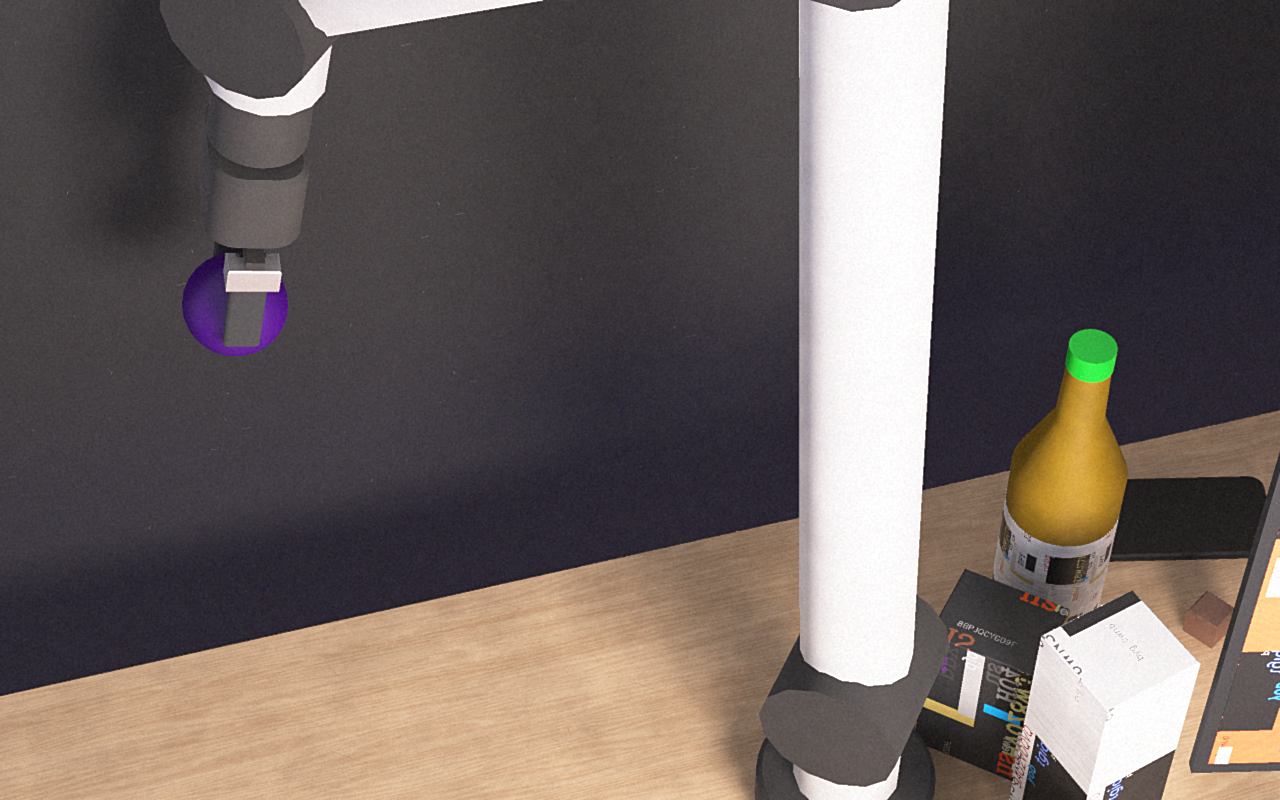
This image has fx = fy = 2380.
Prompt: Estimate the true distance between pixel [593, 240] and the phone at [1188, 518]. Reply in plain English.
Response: roughly 0.49 metres

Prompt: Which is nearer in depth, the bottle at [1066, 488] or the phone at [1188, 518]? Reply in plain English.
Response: The bottle sits closer.

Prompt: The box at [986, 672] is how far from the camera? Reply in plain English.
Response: Roughly 1.56 metres from the viewpoint.

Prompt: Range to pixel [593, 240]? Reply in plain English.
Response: It's about 1.75 metres away.

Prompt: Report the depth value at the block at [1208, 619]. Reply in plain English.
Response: It's roughly 1.69 metres from the lens.

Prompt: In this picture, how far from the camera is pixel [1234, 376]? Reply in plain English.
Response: It's 2.09 metres away.

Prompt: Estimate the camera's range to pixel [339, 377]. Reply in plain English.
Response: It's 1.78 metres away.

